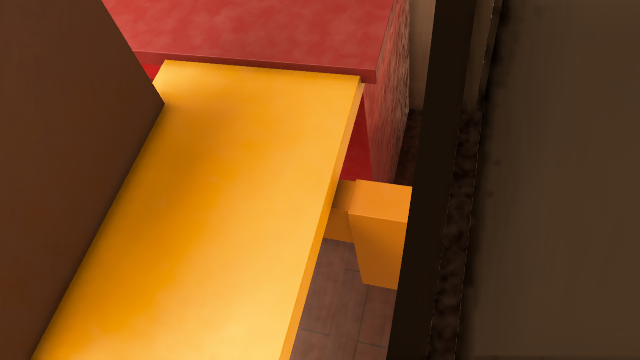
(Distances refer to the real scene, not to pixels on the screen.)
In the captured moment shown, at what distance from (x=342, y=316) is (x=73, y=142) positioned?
3.441 ft

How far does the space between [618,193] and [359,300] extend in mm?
1397

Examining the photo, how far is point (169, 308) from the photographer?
740mm

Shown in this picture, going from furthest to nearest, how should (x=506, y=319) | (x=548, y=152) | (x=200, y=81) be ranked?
(x=200, y=81)
(x=506, y=319)
(x=548, y=152)

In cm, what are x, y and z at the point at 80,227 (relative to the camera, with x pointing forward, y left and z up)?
(79.0, 38.2, -7.6)

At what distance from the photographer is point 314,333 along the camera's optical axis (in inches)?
61.06

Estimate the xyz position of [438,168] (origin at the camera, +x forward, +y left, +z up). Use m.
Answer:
(0.050, -0.012, 0.001)

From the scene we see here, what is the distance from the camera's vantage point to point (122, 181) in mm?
876

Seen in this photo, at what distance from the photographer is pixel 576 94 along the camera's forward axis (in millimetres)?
362

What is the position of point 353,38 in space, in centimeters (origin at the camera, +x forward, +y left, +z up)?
(96.3, -6.5, 27.5)

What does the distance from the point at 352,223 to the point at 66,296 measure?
1.556ft

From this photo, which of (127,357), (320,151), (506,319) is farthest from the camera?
(320,151)

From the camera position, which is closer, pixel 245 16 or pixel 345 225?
pixel 345 225

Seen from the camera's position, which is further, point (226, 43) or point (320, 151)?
point (226, 43)

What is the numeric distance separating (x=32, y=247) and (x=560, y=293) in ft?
2.231

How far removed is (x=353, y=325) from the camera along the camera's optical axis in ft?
5.073

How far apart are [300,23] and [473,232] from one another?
0.776 m

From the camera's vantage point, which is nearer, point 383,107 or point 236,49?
point 236,49

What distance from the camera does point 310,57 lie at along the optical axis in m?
0.952

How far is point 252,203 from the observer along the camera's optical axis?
817mm

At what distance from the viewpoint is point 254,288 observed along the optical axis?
2.417ft

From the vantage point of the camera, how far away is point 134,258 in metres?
0.795

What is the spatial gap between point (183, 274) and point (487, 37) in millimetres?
1261
